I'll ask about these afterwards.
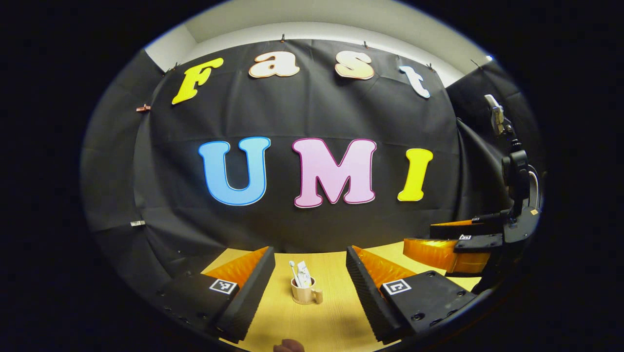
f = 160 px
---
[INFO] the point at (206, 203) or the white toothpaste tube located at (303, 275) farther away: The point at (206, 203)
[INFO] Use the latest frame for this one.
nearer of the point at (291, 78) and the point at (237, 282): The point at (237, 282)
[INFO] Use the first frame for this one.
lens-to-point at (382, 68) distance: 57.4 centimetres
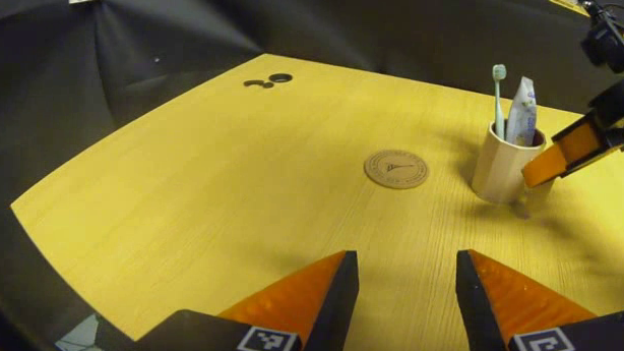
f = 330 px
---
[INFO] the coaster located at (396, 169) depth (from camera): 44.4 centimetres
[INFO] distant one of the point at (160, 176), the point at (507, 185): The point at (160, 176)
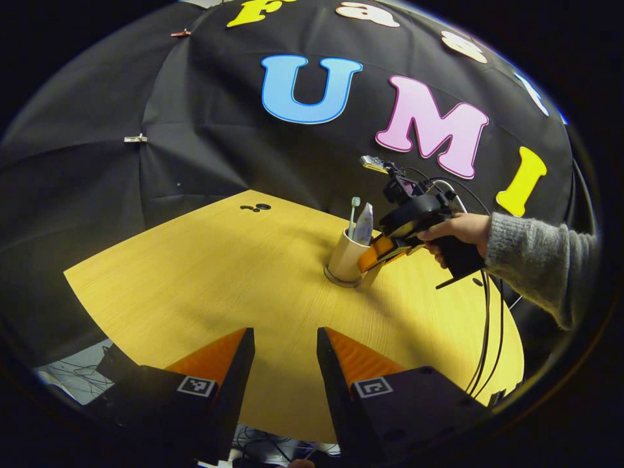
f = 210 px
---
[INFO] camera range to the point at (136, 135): 45.9 centimetres
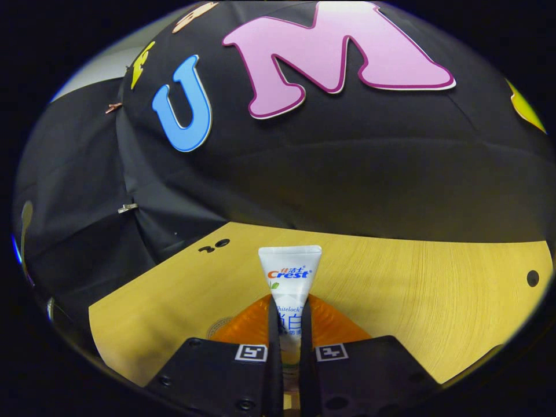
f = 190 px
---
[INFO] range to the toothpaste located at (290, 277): 12.1 centimetres
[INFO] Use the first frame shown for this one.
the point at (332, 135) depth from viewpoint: 61.6 centimetres
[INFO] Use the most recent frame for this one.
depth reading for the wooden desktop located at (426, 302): 17.0 centimetres
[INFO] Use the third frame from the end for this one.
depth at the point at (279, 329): 10.8 centimetres
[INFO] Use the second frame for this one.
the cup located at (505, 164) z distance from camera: 33.1 centimetres
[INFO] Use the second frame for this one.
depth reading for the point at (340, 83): 67.6 centimetres
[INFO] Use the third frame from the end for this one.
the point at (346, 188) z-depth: 41.9 centimetres
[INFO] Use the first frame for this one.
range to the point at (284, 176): 62.2 centimetres
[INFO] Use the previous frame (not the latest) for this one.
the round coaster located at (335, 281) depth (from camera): 43.2 centimetres
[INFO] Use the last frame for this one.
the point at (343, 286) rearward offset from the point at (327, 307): 16.8 centimetres
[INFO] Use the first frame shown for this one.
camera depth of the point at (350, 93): 60.2 centimetres
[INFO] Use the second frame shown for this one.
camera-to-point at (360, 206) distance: 39.2 centimetres
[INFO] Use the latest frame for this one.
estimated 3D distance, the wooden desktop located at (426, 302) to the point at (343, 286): 14.7 centimetres
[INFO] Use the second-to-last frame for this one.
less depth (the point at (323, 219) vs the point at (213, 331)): The point at (213, 331)
